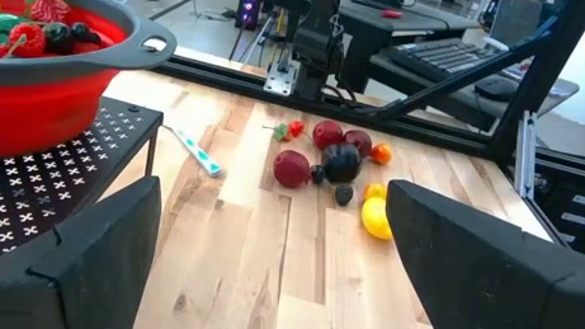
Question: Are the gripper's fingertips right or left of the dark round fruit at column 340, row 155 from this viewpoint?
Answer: left

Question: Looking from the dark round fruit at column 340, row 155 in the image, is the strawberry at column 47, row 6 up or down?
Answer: up

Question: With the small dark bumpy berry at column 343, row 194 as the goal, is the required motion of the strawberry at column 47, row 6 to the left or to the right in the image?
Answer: right

